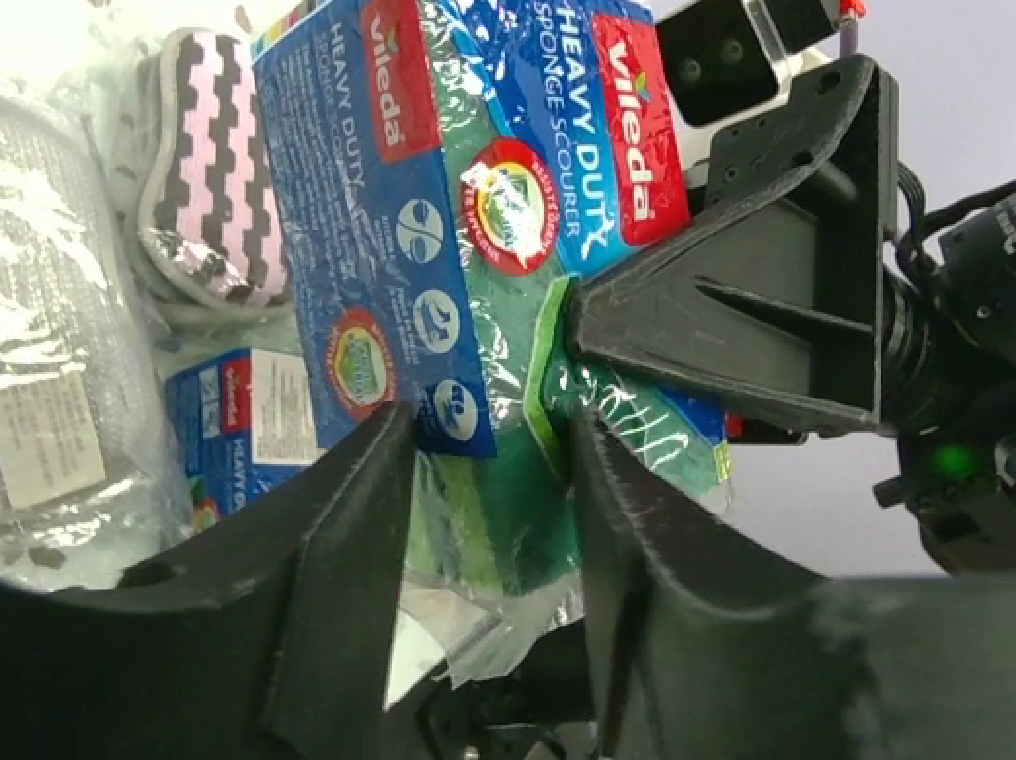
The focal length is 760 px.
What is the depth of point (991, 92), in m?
0.573
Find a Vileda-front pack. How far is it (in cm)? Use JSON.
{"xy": [467, 102], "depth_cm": 14.0}
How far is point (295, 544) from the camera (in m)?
0.082
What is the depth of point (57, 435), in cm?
25.3
